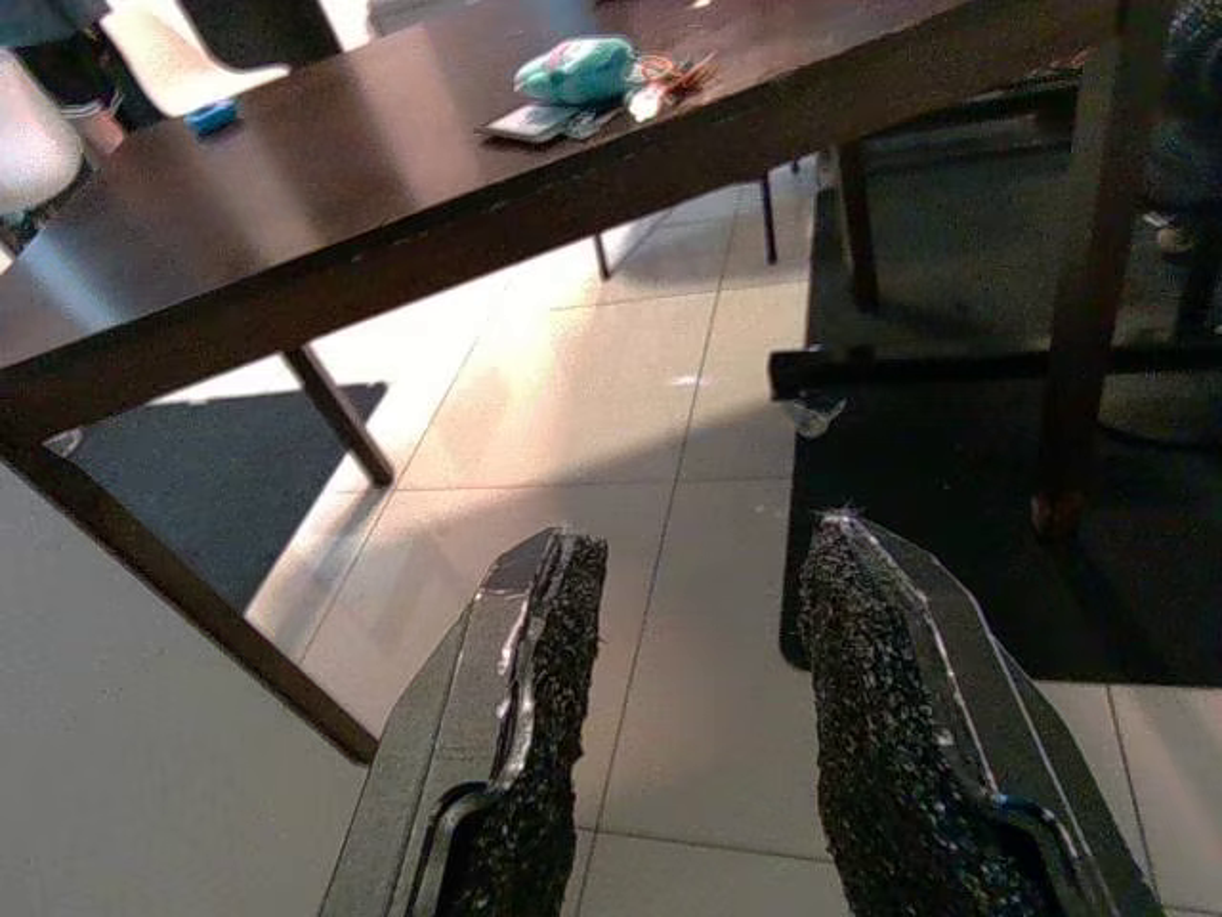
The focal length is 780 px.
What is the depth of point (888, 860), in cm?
7.5
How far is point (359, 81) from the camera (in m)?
0.891
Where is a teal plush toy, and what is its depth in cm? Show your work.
Pixel: (583, 71)
Opposite edges: (575, 39), (575, 104)
Apparent size = 104 - 39 = 65 px
True size ≈ 4.9 cm
Distance = focal length · true size / apparent size = 780 · 4.9 / 65 = 58.8 cm
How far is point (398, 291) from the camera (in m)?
0.554
